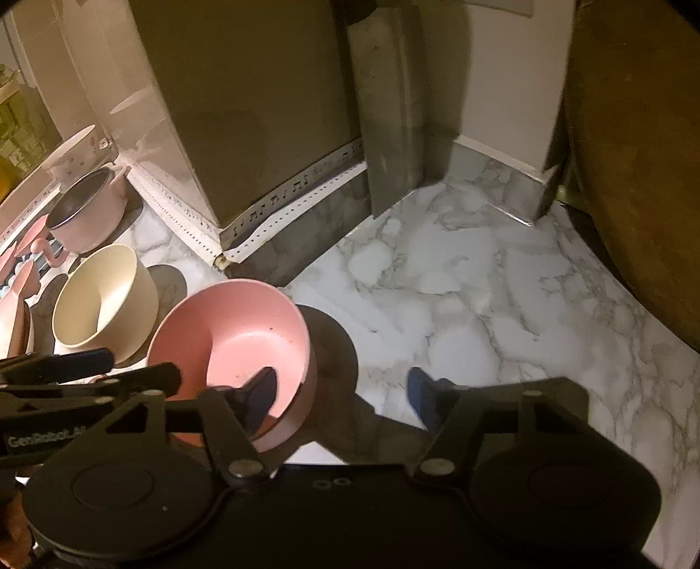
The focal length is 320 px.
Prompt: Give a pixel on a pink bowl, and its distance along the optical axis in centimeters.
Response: (x=245, y=337), 22.1 cm

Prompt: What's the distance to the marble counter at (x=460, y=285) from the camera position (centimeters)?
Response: The camera depth at the marble counter at (x=460, y=285) is 25.9 cm.

